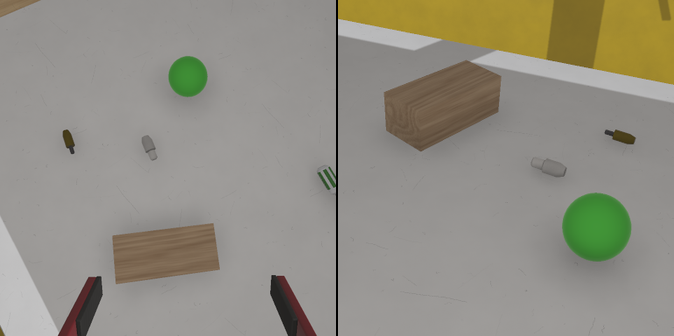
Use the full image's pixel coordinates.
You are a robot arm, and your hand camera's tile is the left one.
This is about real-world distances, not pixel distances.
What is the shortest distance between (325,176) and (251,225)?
12.9 centimetres

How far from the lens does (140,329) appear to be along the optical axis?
39.7cm

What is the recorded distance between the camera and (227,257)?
41.9 cm

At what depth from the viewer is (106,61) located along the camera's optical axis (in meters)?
0.47

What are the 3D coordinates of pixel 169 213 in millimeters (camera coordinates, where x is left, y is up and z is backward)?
(-3, -64, -429)

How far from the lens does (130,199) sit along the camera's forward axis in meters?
0.43

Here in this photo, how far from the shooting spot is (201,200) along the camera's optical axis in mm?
435

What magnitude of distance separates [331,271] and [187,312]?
0.21 metres

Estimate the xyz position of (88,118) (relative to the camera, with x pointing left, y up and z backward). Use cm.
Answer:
(11.5, 7.3, -45.4)

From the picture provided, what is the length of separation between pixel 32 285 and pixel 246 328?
0.936 feet

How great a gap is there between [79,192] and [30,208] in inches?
2.63

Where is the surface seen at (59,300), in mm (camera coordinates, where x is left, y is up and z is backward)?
(138, -169, -402)

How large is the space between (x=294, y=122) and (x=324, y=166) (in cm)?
8.1

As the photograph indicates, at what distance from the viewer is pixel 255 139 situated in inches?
17.98

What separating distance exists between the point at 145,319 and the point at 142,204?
0.486 ft

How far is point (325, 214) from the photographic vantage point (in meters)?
0.44

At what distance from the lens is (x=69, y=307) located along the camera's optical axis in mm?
400

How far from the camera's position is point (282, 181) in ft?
1.46
